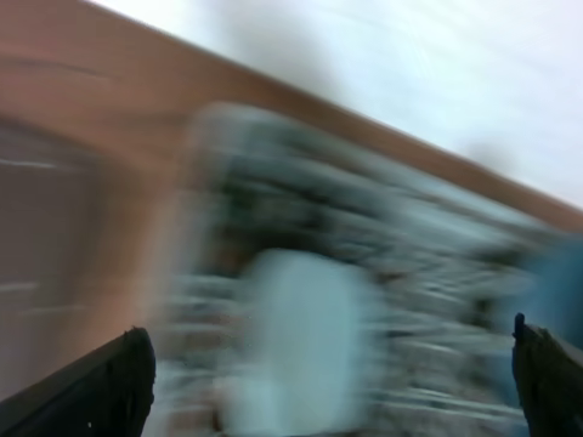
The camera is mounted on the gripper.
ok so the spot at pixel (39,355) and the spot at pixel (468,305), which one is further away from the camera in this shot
The spot at pixel (468,305)
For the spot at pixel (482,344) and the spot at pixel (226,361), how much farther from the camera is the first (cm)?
5.8 cm
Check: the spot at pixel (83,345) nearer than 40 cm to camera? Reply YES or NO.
YES
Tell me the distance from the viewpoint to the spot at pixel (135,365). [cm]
9.0 cm
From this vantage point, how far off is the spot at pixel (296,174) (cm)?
32.1 cm
